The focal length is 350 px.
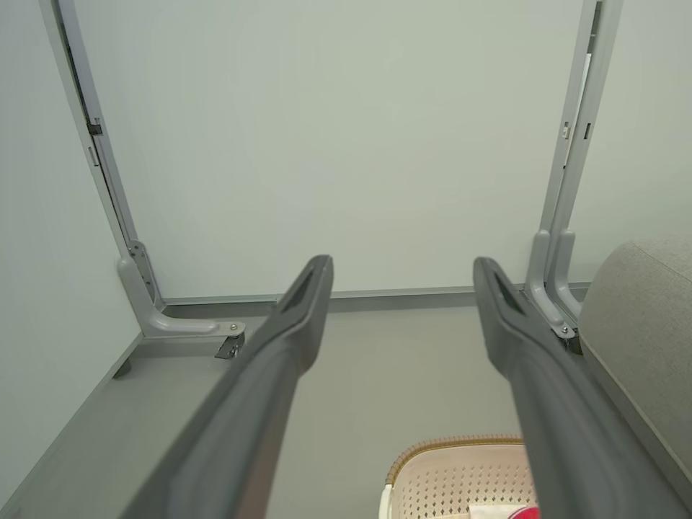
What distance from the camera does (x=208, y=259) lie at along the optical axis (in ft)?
2.88

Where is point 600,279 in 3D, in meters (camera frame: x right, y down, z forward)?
(0.481, 0.039, 0.613)

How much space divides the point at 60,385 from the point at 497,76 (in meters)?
0.95

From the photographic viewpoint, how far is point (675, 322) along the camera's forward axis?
1.447ft

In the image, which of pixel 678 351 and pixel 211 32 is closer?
pixel 678 351

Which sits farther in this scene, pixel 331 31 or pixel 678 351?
pixel 331 31

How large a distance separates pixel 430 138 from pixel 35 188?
67.8 cm

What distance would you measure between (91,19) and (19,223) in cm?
39.6

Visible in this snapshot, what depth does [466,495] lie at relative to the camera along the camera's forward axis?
48.5 centimetres

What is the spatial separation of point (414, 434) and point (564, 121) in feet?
2.37

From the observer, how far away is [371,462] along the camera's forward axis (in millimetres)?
603

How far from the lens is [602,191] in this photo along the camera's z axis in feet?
2.54

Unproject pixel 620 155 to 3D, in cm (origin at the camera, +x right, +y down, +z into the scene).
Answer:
(63.9, -24.3, 73.4)

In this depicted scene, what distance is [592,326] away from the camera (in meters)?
0.62

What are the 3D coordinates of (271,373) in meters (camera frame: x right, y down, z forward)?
(-0.015, 0.023, 0.074)

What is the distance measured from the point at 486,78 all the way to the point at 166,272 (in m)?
0.84

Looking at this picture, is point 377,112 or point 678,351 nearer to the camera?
point 678,351

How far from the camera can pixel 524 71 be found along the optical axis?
669 mm

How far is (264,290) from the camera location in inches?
36.15

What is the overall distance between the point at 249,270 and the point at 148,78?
44.2cm

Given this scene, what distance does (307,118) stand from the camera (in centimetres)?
72.4
